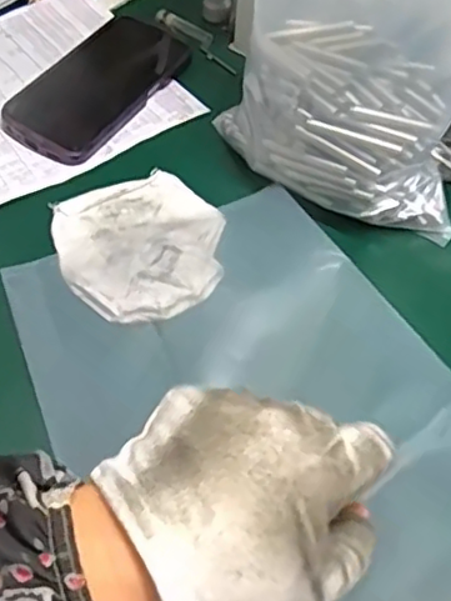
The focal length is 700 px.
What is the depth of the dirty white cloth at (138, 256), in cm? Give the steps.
Edges: (50, 229), (224, 229)
Actual span across the line of sight ~ 11.2 cm
Apparent span = 224 - 50 = 174 px
Depth = focal length * actual span / apparent span = 700 * 11.2 / 174 = 45.1 cm
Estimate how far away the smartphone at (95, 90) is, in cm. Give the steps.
Edges: (30, 150), (161, 27)
Actual span across the line of sight ~ 14.3 cm
Apparent span = sqrt((161 - 30)**2 + (150 - 27)**2) = 180 px
Depth = focal length * actual span / apparent span = 700 * 14.3 / 180 = 55.6 cm
